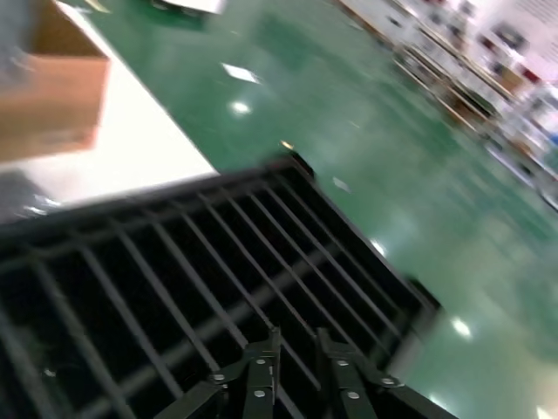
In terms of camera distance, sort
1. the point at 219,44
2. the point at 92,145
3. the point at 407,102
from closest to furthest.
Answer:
the point at 92,145 → the point at 219,44 → the point at 407,102

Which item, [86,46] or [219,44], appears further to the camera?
[219,44]

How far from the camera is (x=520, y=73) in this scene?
519.4 centimetres

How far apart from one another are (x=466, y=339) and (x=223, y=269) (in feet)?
7.161

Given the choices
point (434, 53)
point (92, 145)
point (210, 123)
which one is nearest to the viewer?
point (92, 145)

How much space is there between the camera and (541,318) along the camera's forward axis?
276.2cm

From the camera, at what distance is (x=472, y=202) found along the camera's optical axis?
365.3cm

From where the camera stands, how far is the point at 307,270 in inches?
17.82

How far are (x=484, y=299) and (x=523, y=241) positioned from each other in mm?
1756

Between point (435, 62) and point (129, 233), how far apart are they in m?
6.493

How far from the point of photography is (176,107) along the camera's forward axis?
2034mm

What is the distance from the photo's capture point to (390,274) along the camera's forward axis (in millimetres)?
489

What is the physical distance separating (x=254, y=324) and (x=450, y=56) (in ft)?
21.194

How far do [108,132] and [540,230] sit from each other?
514.8 centimetres

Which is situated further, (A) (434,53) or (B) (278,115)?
(A) (434,53)

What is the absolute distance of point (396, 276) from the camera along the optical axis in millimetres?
486

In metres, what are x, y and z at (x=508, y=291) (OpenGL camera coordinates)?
(1.870, -0.658, -2.775)

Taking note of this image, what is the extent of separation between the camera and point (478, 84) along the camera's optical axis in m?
5.443

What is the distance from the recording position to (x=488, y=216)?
3.644 metres

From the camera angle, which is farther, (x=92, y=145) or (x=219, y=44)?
(x=219, y=44)

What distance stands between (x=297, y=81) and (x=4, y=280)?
3.379m

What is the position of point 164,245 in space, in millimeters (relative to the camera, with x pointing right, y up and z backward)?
(-128, -37, -375)

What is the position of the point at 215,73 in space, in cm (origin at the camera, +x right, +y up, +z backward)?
(-49.5, 104.8, -259.0)
